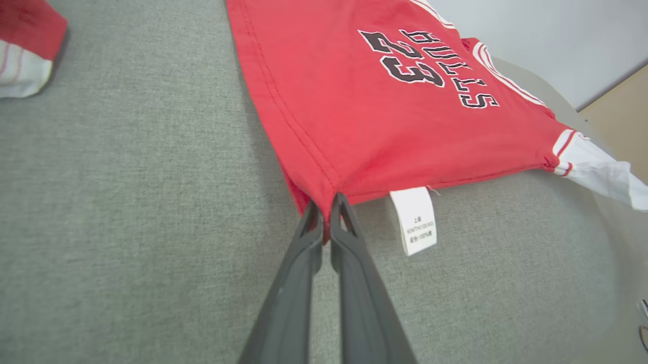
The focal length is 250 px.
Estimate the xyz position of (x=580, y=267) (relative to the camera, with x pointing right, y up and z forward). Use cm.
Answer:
(23.5, -8.4, 21.1)

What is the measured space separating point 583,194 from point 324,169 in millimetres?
338

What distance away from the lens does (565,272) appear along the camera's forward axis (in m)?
0.200

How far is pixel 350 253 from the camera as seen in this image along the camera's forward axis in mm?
70

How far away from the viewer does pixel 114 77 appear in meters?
0.133

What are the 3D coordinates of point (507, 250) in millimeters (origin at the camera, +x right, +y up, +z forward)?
(140, -57, 182)

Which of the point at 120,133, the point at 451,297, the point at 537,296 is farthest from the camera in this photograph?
the point at 537,296

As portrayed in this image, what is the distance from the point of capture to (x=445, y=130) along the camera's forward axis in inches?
7.77

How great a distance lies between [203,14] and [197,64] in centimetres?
6.3

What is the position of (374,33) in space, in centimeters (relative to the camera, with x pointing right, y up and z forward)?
(5.5, 14.6, 25.2)

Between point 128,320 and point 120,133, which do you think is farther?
point 120,133

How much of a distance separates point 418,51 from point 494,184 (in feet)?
0.528

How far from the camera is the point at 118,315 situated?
0.090 m

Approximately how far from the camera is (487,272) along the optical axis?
16.4 centimetres

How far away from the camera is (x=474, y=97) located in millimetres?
253

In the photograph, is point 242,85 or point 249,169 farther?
point 242,85

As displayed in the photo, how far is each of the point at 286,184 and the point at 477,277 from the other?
139 mm

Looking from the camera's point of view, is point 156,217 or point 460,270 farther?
point 460,270

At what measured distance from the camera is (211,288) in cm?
10.4

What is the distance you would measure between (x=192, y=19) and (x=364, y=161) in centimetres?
16.6

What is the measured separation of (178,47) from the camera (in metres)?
0.160

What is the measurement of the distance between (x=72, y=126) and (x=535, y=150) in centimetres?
34.7

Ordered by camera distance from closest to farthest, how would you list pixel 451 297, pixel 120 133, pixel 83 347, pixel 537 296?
pixel 83 347 → pixel 120 133 → pixel 451 297 → pixel 537 296
